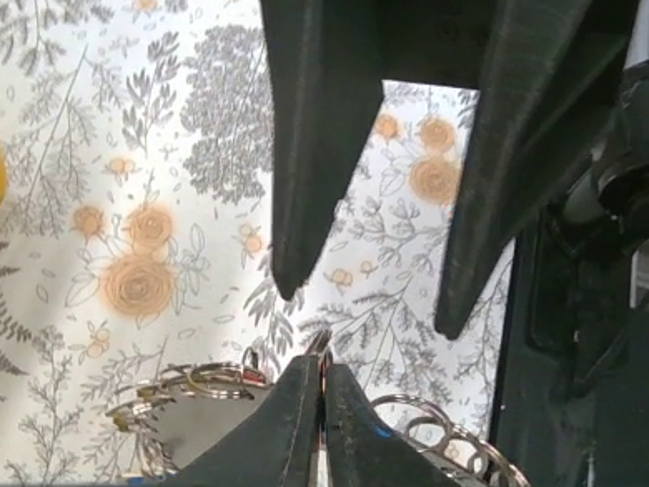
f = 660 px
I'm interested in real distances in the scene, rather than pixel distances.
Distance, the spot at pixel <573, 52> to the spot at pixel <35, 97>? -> 404 millimetres
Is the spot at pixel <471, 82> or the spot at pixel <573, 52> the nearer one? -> The spot at pixel <573, 52>
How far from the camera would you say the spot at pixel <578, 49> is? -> 148 millimetres
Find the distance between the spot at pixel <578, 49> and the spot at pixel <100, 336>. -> 323 millimetres
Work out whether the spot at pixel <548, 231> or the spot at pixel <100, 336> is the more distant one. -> The spot at pixel <548, 231>
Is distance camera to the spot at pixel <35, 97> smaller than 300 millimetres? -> No
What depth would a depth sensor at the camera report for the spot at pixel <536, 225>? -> 467 millimetres
